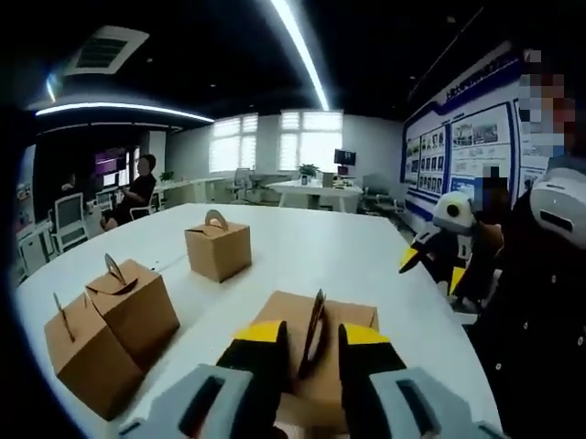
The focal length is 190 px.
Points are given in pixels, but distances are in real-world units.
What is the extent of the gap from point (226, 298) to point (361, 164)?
4695 mm

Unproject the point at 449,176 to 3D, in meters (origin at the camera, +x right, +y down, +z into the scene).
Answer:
(1.807, -0.752, 1.902)

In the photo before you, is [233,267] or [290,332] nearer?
[290,332]

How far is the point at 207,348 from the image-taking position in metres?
0.18

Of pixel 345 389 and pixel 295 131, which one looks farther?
pixel 295 131

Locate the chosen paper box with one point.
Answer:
(320, 368)

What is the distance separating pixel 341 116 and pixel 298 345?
16.555 ft

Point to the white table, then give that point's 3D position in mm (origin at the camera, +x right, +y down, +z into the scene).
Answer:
(348, 256), at (97, 51, 451)

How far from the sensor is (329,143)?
437.3 centimetres

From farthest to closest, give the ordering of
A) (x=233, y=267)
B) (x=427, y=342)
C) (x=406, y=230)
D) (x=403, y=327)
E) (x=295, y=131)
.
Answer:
(x=295, y=131)
(x=406, y=230)
(x=233, y=267)
(x=403, y=327)
(x=427, y=342)

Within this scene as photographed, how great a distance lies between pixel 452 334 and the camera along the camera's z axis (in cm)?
19.6

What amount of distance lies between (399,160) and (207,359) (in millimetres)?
5007

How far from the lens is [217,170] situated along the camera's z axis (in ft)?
15.81

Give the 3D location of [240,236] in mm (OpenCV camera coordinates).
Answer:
(-125, 3, 347)

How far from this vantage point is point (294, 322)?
131 millimetres

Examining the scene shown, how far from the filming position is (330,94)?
331.3 centimetres

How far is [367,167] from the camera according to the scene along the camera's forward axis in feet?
14.28

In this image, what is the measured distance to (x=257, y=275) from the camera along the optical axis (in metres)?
0.35

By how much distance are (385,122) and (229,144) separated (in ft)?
13.52
